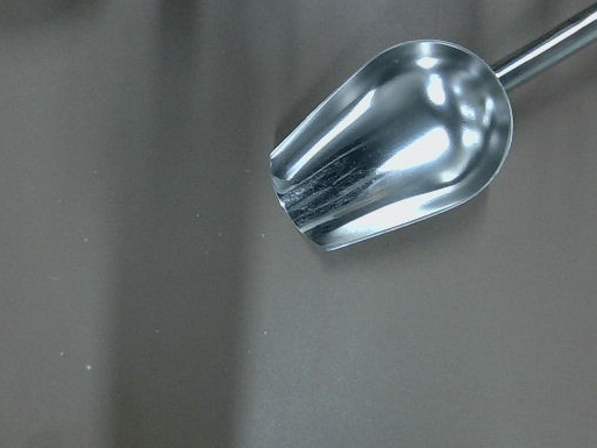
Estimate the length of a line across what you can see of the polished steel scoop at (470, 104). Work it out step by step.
Physical span ≈ 8.2 cm
Endpoints: (448, 41), (495, 175)
Span in the image = sqrt((495 - 448)^2 + (175 - 41)^2) = 142 px
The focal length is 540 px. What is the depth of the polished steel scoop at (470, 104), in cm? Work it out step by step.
Distance from the camera = focal length * physical span / span in the image = 540 * 8.2 / 142 = 31.2 cm
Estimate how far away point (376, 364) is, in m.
0.35
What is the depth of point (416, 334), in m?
0.35
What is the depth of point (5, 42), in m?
0.35
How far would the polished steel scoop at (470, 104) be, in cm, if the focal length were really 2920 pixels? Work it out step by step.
Distance from the camera = focal length * physical span / span in the image = 2920 * 8.2 / 142 = 168.6 cm
